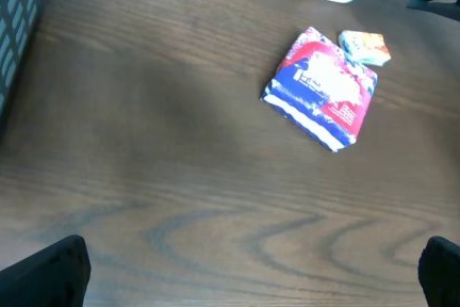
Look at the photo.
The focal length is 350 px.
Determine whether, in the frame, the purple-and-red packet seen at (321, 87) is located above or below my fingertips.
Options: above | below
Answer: above
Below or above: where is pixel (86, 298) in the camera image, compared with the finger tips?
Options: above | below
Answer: below
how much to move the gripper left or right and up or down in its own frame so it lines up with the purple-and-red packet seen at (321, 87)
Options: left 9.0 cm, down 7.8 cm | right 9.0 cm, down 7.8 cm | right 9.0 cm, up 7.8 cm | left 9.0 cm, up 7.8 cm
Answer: right 9.0 cm, down 7.8 cm
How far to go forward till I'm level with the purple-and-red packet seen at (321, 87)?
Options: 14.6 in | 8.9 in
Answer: 14.6 in
